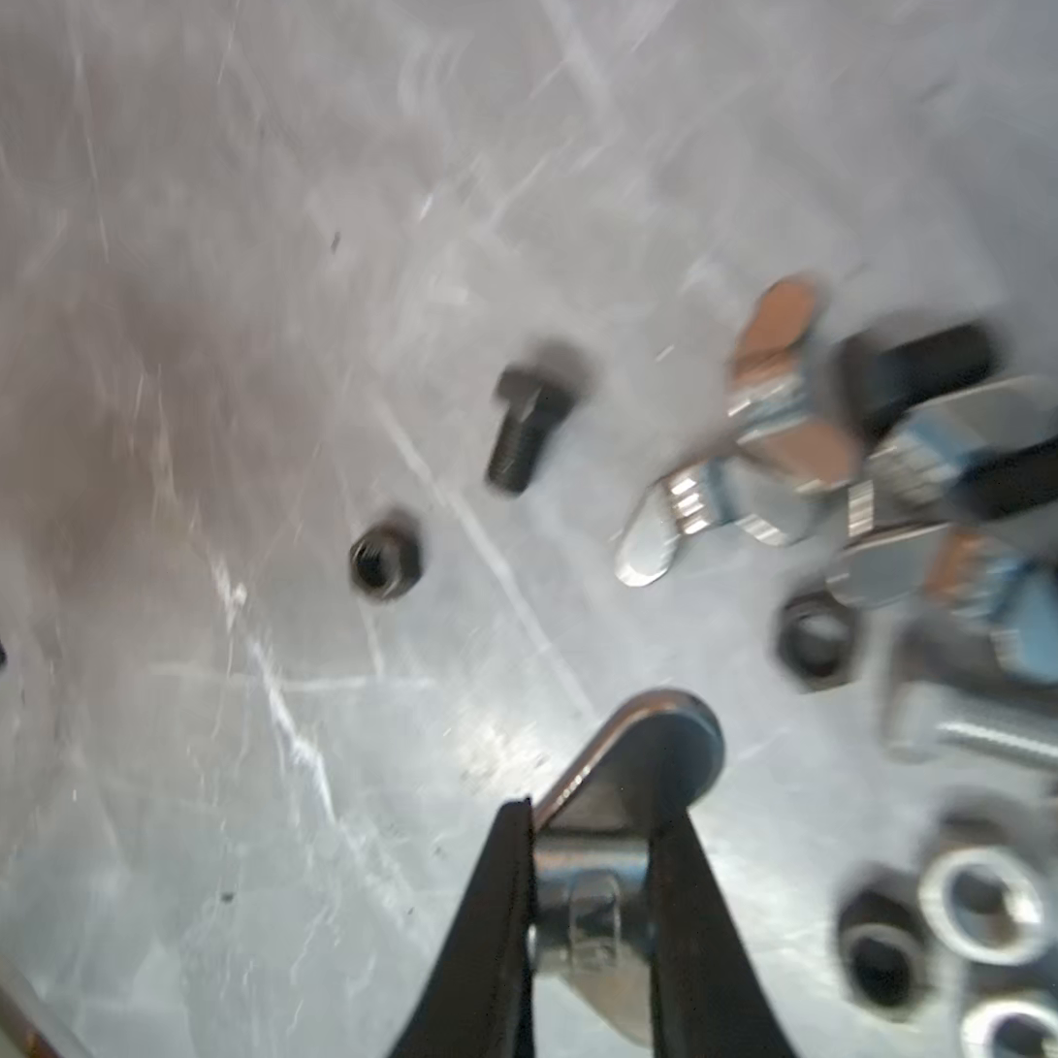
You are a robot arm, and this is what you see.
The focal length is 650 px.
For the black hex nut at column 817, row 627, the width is 1.9 cm.
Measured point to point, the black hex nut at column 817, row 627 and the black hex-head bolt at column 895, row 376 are 6.1 cm apart.
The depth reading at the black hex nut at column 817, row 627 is 16.5 cm.
